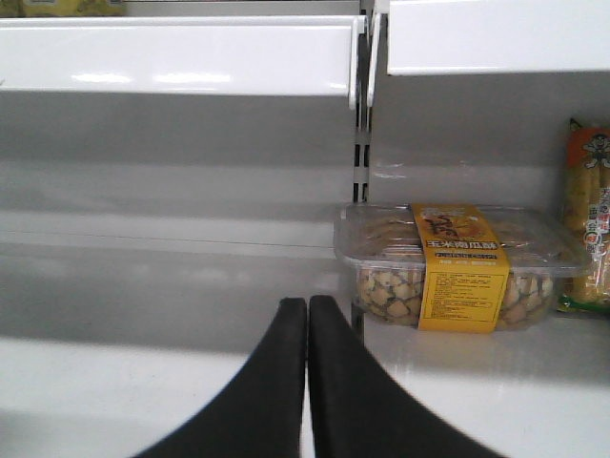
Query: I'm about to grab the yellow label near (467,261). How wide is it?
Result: Maybe 2.8 inches.
